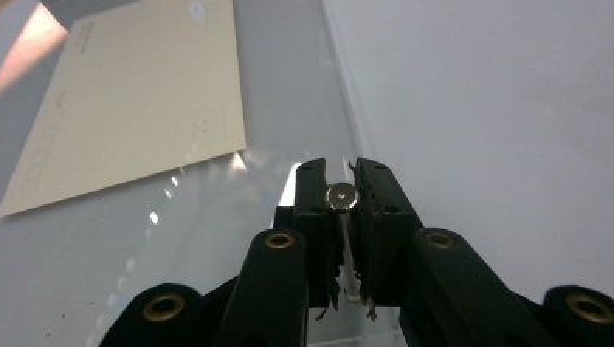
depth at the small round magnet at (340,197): 9.2 centimeters
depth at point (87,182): 18.6 centimeters
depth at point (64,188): 18.8 centimeters
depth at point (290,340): 5.0 centimeters
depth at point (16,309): 15.1 centimeters
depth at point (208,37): 24.1 centimeters
